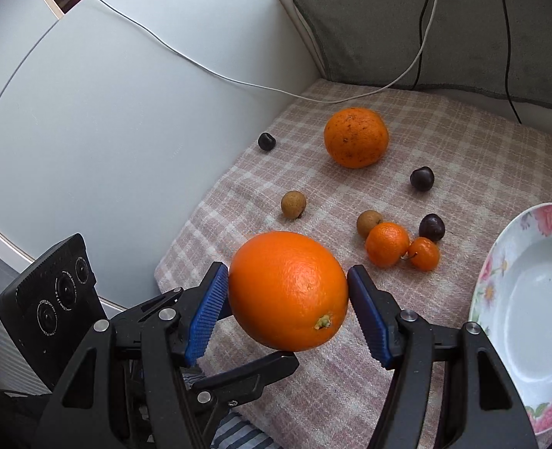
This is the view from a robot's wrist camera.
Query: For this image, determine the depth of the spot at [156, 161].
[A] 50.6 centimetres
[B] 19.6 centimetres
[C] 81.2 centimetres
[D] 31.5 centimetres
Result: [D] 31.5 centimetres
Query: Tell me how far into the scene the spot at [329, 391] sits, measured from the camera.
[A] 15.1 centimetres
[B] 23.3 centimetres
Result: [A] 15.1 centimetres
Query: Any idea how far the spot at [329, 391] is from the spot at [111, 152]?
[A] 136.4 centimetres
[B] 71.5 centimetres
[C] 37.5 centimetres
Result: [C] 37.5 centimetres
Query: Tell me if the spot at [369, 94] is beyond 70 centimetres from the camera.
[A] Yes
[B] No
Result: [B] No
